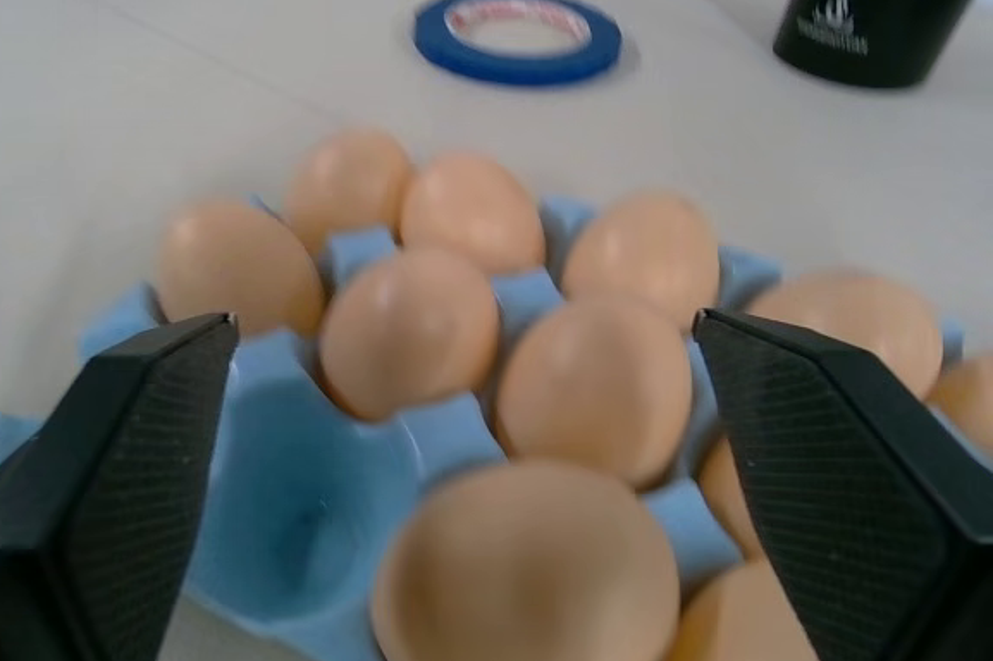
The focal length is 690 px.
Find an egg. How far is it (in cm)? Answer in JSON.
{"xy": [527, 587], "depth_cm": 11.0}
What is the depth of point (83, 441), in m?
0.063
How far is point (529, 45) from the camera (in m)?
0.395
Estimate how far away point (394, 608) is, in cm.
11.3
